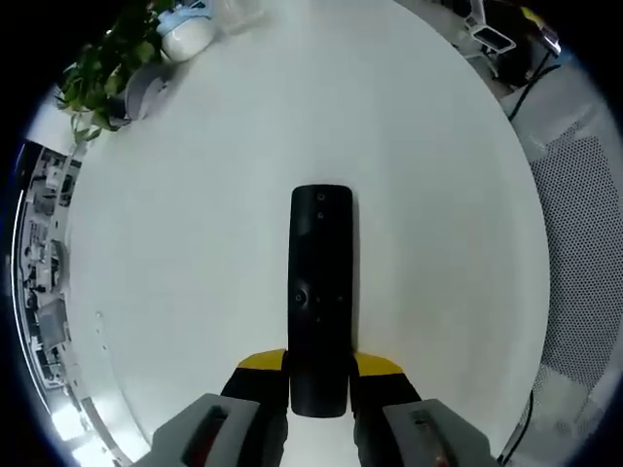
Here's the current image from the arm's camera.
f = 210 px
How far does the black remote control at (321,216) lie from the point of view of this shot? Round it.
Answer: 12 cm
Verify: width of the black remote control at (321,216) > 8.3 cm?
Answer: No
